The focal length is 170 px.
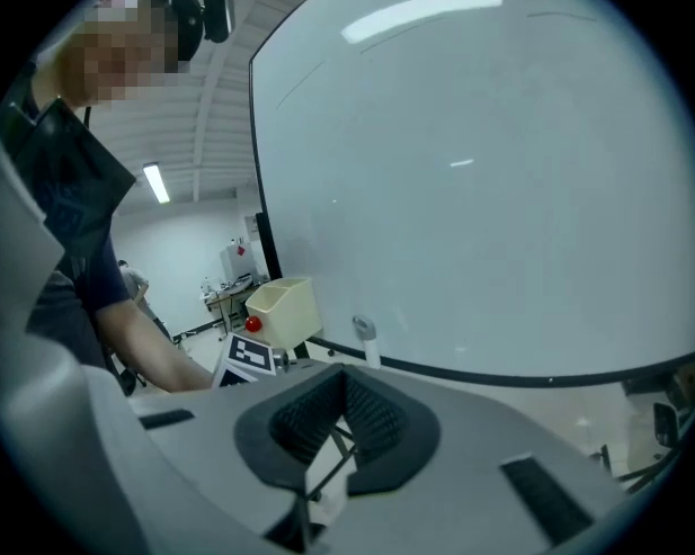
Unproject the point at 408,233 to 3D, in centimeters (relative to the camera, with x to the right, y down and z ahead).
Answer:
(7.2, -5.2, 19.3)

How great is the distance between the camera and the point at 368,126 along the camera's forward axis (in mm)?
176

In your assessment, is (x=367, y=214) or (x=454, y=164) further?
(x=367, y=214)

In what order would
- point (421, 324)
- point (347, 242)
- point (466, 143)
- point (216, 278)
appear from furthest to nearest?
point (216, 278) > point (347, 242) > point (421, 324) > point (466, 143)

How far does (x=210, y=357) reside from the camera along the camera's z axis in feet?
6.418

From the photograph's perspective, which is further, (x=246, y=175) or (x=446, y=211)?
(x=246, y=175)

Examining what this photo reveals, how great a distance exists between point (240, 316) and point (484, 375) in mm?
3248

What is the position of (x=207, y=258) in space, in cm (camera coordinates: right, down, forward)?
(-304.7, -41.1, 306.0)

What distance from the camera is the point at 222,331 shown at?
2713 mm

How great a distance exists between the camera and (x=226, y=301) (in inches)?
95.65

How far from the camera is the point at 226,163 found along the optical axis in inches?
98.44

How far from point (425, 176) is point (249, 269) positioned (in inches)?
149.20

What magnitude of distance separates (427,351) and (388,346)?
62 millimetres

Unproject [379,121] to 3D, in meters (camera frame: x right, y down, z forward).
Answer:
(0.041, -0.198, 0.167)

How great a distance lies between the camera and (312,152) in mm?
239

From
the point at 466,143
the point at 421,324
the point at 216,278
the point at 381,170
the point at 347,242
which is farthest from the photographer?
the point at 216,278

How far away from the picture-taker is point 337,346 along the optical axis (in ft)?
1.095

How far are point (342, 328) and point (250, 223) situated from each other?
4501mm

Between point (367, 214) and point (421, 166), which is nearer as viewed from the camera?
point (421, 166)

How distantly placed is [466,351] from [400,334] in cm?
9.3

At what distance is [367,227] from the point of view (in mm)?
223

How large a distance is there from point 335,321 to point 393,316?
12.2 centimetres

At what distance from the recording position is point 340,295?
11.30 inches
